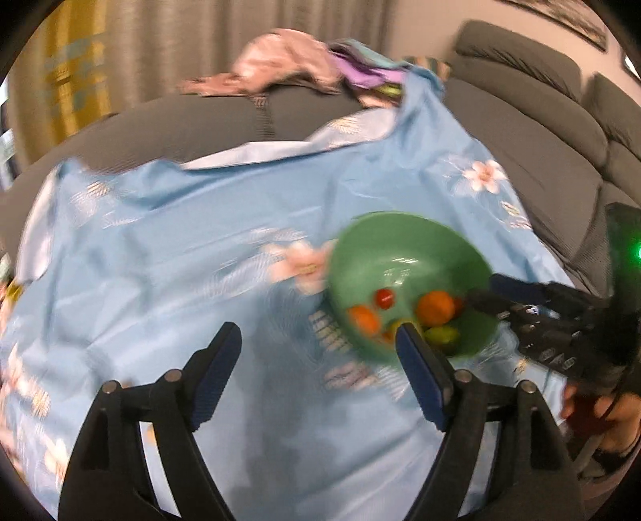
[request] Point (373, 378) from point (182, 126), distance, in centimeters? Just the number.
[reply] 54.4
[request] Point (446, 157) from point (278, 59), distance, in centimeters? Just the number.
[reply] 50.4
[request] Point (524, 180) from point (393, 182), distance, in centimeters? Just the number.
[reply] 41.2
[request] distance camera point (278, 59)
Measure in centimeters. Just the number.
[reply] 40.8
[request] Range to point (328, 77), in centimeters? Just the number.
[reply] 46.0
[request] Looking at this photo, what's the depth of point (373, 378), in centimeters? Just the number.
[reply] 20.8
